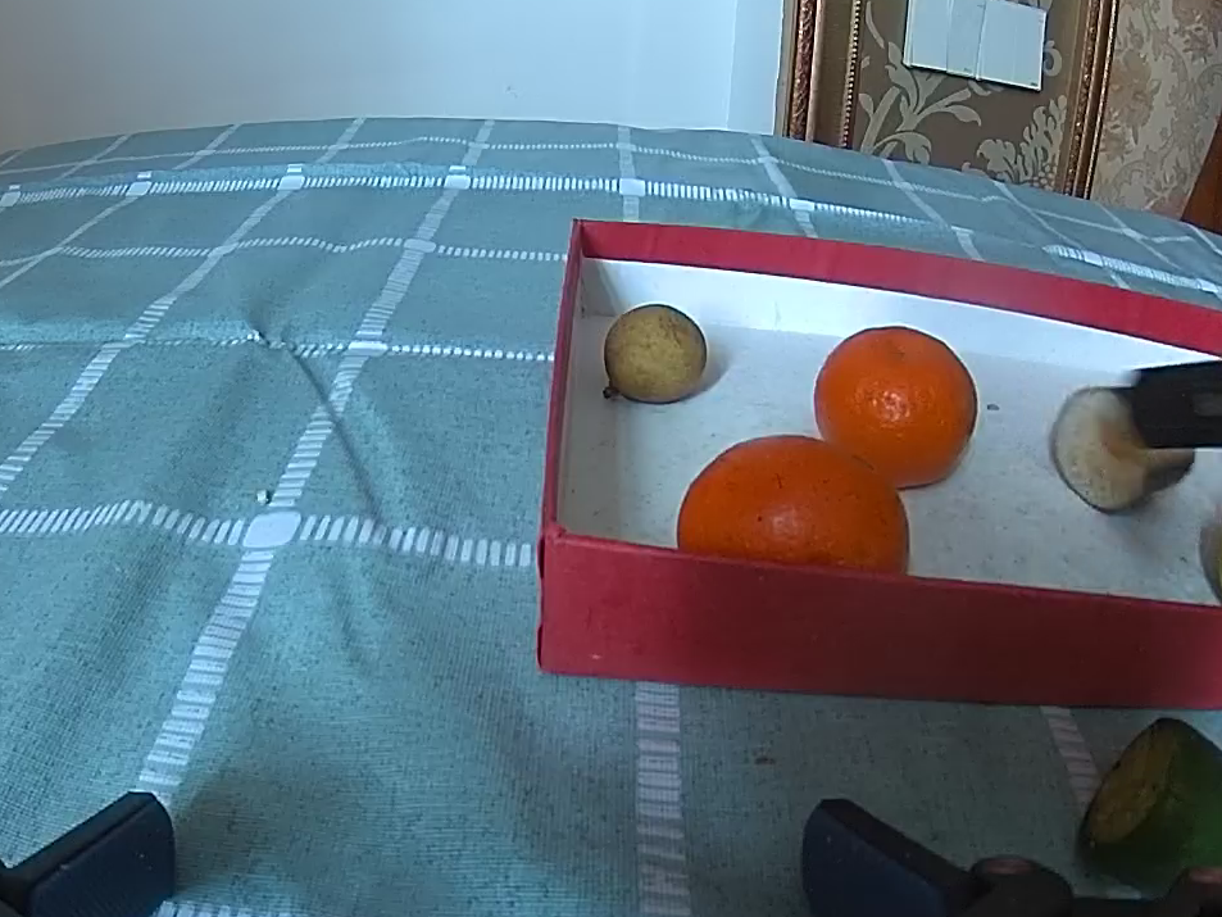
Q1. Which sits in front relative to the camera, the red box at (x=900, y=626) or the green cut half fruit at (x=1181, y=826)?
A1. green cut half fruit

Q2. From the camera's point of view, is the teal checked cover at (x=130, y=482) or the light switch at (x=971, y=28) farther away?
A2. light switch

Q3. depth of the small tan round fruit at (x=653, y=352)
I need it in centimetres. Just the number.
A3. 25.7

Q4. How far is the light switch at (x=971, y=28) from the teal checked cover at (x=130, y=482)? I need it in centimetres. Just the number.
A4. 89.6

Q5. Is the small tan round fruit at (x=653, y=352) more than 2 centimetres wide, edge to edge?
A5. yes

